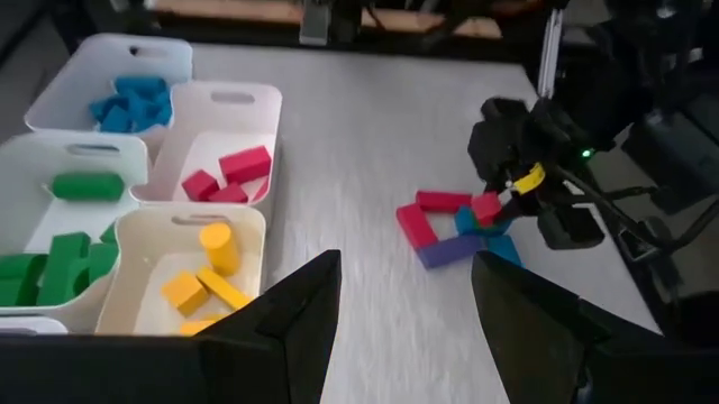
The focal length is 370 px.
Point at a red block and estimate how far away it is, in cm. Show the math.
Pixel: (420, 235)
Endpoints: (405, 206), (426, 246)
Size in the image = sqrt((426 - 405)^2 + (246 - 206)^2) = 45 px
Real size: about 5.8 cm
Distance from the camera = focal length * real size / size in the image = 370 * 5.8 / 45 = 47.7 cm
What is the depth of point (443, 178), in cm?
52.4
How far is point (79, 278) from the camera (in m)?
0.35
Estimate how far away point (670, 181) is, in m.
0.26
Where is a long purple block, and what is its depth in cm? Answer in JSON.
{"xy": [455, 248], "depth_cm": 43.8}
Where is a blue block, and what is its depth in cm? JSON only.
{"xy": [116, 124], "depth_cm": 48.4}
